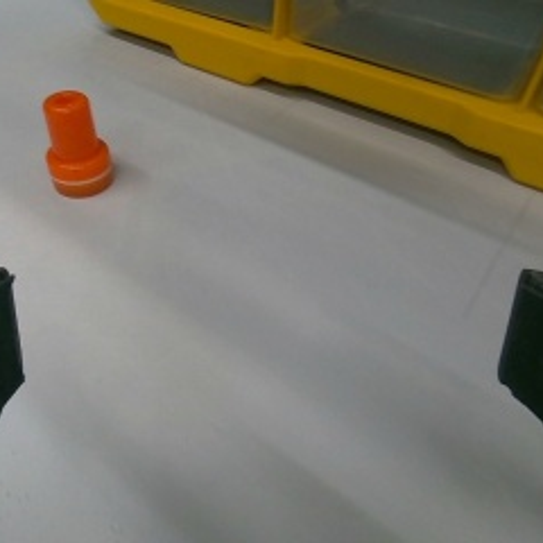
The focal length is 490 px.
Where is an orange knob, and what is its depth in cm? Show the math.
Position in the image: (78, 152)
Endpoints: (56, 93), (90, 196)
Span in pixels = √((90 − 56)² + (196 − 93)²) = 108 px
Actual span ≈ 4.1 cm
Distance = focal length × actual span / span in pixels = 490 × 4.1 / 108 = 18.6 cm
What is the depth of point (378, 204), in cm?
20.0
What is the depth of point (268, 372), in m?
0.15
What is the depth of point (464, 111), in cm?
20.6
